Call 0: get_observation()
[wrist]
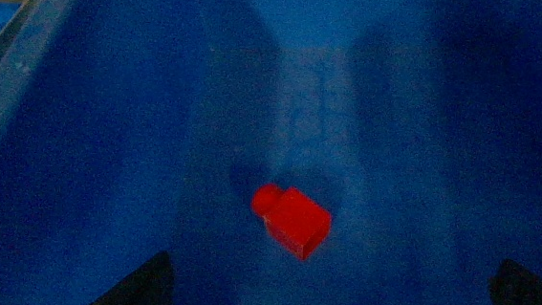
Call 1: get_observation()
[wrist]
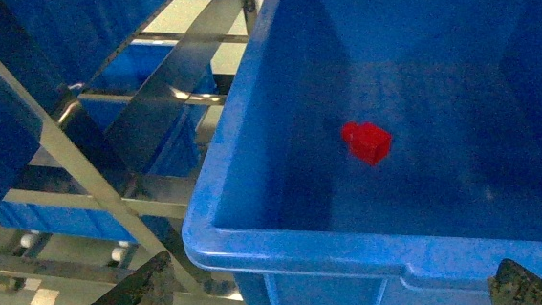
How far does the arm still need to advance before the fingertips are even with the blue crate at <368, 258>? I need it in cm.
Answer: 6.6 cm
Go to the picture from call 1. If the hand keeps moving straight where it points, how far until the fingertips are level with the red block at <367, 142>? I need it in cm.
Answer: 33.7 cm
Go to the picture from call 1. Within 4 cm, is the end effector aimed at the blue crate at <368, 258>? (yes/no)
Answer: no
